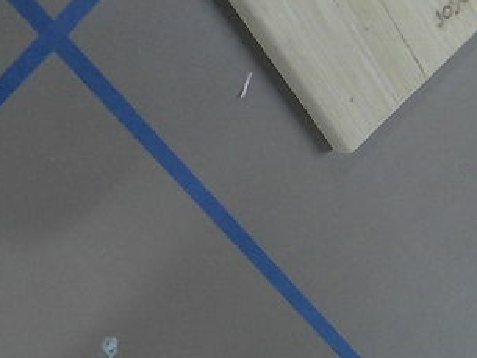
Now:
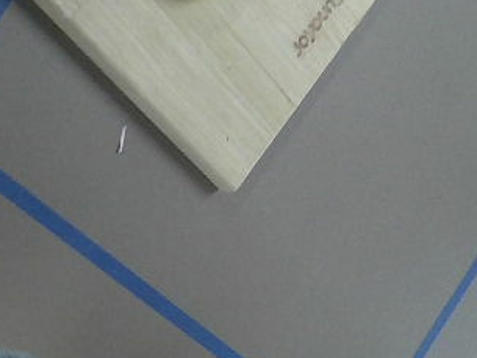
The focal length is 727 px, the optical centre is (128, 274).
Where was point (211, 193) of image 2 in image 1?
[325, 152]
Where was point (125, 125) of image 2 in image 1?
[251, 72]
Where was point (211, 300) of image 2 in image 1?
[304, 259]
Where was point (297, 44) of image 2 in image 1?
[440, 14]
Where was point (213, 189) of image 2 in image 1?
[327, 149]
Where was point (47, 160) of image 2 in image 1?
[169, 95]
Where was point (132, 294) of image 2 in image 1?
[227, 240]
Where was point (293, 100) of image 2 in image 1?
[425, 71]
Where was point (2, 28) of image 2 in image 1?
out of view
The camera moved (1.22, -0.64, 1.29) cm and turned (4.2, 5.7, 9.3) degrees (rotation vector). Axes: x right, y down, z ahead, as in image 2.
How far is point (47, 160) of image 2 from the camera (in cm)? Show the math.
In image 1: (169, 95)
Lens distortion: small
Corrected for the turn = (169, 95) rotated by (-4.2, -5.7, -9.3) degrees = (72, 152)
Shift in x = 72 - 47 = 25 px
Pixels from centre = 72 - 128 = -56 px
Depth = (focal length * move right - pixels from centre * move ahead) / shift = (727 * 1.22 - (-56) * 1.29) / 25 = (886.94 - (-72.24)) / 25 = 959.18 / 25 = 38.4 cm
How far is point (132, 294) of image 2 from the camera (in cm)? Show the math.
In image 1: (227, 240)
Lens distortion: small
Corrected for the turn = (227, 240) rotated by (-4.2, -5.7, -9.3) degrees = (152, 284)
Shift in x = 152 - 132 = 20 px
Pixels from centre = 152 - 128 = 24 px
Depth = (focal length * move right - pixels from centre * move ahead) / shift = (727 * 1.22 - 24 * 1.29) / 20 = (886.94 - 30.96) / 20 = 855.98 / 20 = 42.8 cm
